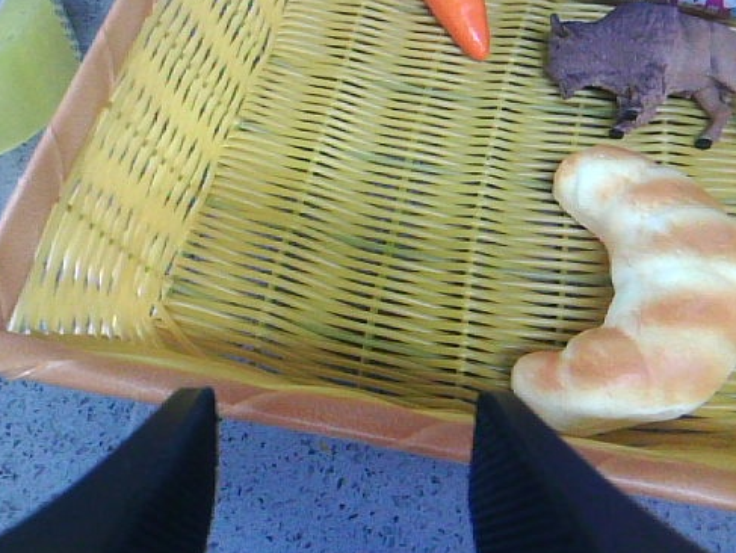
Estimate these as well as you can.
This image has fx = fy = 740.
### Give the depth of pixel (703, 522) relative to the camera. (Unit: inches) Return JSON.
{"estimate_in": 10.0}

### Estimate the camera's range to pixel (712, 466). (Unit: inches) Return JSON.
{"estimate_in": 7.7}

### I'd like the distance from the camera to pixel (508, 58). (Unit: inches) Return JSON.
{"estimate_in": 13.2}

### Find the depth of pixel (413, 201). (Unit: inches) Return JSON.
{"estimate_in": 11.8}

